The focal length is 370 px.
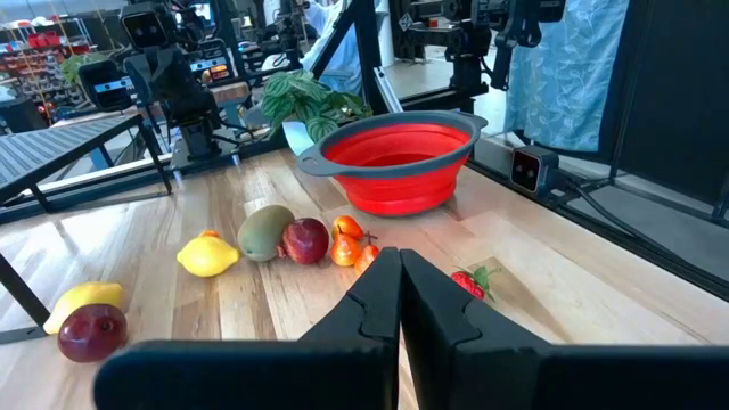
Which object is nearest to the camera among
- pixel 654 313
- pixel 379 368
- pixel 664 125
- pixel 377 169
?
pixel 379 368

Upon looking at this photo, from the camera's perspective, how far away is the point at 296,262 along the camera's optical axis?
0.380 m

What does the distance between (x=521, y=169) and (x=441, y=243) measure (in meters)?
0.154

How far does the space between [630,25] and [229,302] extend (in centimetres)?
260.1

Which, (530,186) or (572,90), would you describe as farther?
(572,90)

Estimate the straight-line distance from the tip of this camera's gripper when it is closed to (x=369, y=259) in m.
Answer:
0.244

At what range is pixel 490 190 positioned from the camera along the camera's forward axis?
476mm

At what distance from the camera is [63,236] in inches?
21.86

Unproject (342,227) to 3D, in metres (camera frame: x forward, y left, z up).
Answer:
(0.402, 0.027, -0.021)

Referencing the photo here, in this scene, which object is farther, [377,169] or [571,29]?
[571,29]

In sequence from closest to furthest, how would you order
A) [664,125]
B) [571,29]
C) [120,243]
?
[120,243]
[664,125]
[571,29]

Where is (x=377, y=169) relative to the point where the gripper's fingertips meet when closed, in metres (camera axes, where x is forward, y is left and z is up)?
(0.266, -0.001, 0.059)

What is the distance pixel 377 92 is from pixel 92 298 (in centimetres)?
60.1

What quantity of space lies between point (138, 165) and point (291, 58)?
121.9 cm

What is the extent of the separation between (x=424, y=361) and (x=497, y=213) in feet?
1.234

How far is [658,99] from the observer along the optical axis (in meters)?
1.988

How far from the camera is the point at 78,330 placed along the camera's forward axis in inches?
11.89

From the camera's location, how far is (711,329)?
9.98 inches

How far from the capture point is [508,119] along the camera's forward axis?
2951mm

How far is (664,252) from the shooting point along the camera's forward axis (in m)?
0.322

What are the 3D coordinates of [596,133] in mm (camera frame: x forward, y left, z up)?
(2462, -1544, 501)

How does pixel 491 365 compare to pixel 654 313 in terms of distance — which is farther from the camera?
pixel 654 313

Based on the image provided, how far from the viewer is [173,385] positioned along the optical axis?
35 millimetres

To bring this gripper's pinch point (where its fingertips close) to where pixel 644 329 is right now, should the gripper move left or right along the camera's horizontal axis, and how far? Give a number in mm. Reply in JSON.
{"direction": "right", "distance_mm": 189}

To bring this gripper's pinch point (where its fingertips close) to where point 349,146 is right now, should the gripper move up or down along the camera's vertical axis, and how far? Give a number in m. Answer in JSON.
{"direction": "up", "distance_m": 0.103}

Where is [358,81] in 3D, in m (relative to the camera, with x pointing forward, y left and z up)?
(0.767, 0.018, 0.264)

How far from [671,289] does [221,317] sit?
38.3 centimetres
